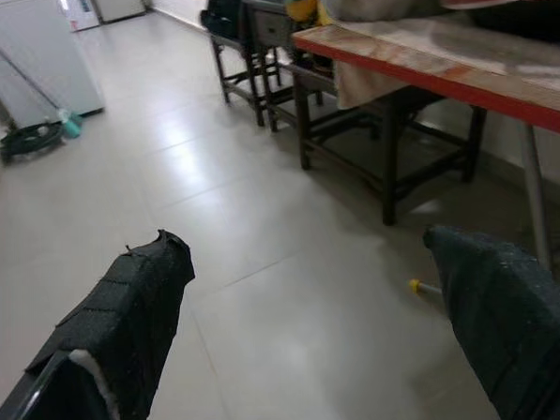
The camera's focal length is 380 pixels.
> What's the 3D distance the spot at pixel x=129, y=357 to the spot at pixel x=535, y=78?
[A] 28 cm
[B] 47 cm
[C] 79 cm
[B] 47 cm
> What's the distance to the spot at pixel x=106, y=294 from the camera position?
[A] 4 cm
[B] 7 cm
[B] 7 cm
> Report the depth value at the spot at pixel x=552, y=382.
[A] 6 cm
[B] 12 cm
[A] 6 cm
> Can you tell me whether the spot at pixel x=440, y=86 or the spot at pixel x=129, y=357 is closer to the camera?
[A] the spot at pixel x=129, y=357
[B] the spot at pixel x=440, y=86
[A] the spot at pixel x=129, y=357
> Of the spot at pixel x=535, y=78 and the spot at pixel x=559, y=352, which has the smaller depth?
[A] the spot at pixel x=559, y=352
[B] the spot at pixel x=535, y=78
[A] the spot at pixel x=559, y=352
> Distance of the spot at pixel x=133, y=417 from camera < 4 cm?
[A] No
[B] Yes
[A] No
